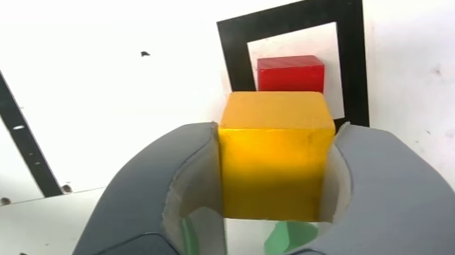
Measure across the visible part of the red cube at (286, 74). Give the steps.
Physical size ≈ 4.0 cm
Edges: (257, 74), (324, 74)
Size in the image = 324 − 257 = 67 px
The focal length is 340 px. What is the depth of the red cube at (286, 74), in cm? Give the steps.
Depth = focal length × physical size / size in the image = 340 × 4.0 / 67 = 20.3 cm
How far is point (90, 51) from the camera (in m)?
0.247
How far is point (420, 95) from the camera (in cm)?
24.6
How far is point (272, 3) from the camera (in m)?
0.226
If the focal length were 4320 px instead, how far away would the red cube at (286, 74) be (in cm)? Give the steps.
Depth = focal length × physical size / size in the image = 4320 × 4.0 / 67 = 257.9 cm
